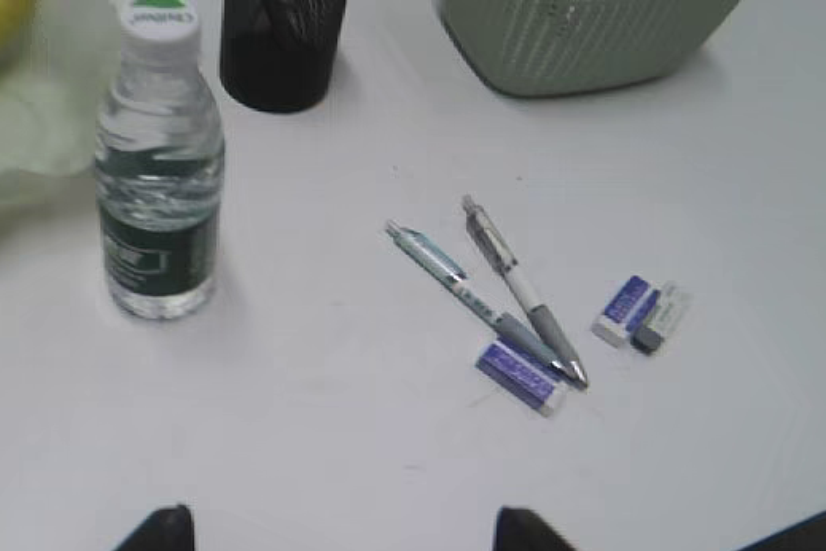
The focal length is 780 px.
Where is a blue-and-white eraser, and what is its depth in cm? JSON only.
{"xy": [510, 367], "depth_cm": 43.3}
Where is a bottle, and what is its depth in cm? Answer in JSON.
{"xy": [159, 155], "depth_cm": 32.8}
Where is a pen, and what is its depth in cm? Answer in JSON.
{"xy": [481, 230], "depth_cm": 48.9}
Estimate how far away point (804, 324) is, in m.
0.50
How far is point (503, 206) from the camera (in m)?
0.51
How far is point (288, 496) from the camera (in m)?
0.38
